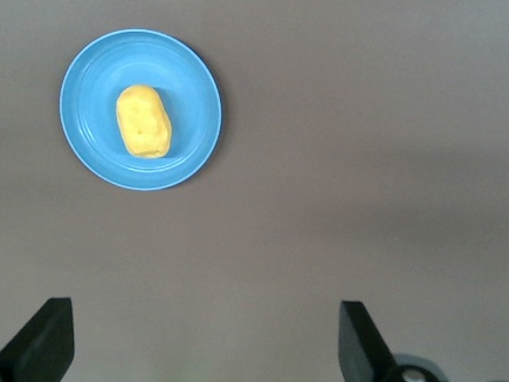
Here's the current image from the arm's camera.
If the blue plate at (129, 56) were shoved to the right across the picture, would it head toward the edge or the middle? Return JSON.
Answer:
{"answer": "the middle"}
Would you be wrong to say the blue plate at (129, 56) is in neither the centre nor the left of the picture? Return JSON.
Answer:
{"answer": "yes"}
After turning this image 90 degrees to the left, is the smooth yellow potato in the bottom or top half? Return JSON.
Answer:
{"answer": "bottom"}
To approach the smooth yellow potato from its side facing away from the gripper, should you come in from the right or left, in the camera's view? Return JSON.
Answer:
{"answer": "left"}
